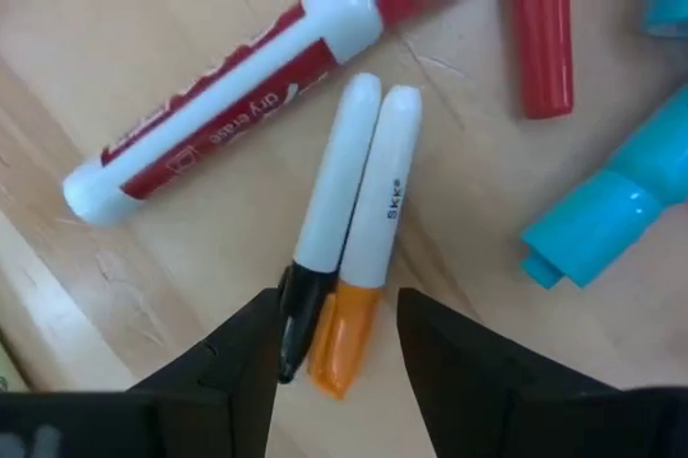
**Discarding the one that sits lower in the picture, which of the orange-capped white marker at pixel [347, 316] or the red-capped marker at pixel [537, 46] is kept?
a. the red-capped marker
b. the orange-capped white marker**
a.

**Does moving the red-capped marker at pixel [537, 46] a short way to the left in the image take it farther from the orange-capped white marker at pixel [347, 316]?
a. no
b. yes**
a.

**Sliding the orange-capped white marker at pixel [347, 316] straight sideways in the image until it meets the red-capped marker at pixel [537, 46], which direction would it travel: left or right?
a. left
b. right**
b.

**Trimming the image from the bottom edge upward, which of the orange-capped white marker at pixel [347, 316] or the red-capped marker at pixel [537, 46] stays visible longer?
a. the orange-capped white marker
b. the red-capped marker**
b.

